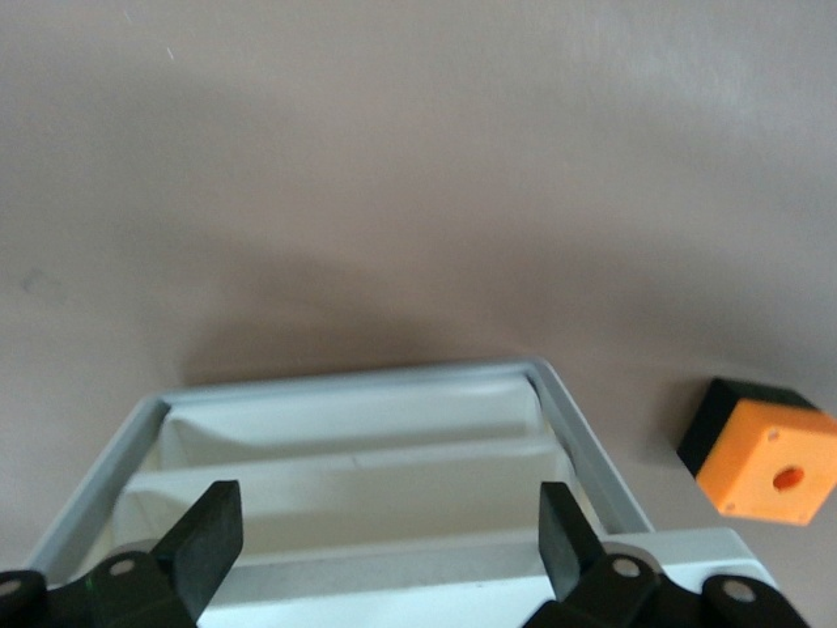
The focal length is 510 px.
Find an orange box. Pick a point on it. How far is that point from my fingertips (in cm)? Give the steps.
Where the fingertips would meet: at (390, 511), depth: about 16.4 cm
Orange box: at (756, 448), depth: about 33.4 cm
Ahead = object depth - fingertip depth = 33.4 - 16.4 = 17.0 cm
Right of the fingertips: about 23.2 cm
Down from the fingertips: about 2.3 cm
Total distance = sqrt(ahead^2 + right^2 + down^2) = sqrt(17.0^2 + 23.2^2 + 2.3^2) = 28.9 cm
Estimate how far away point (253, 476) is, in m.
0.28
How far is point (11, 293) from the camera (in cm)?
33.1
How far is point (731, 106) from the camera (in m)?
0.30
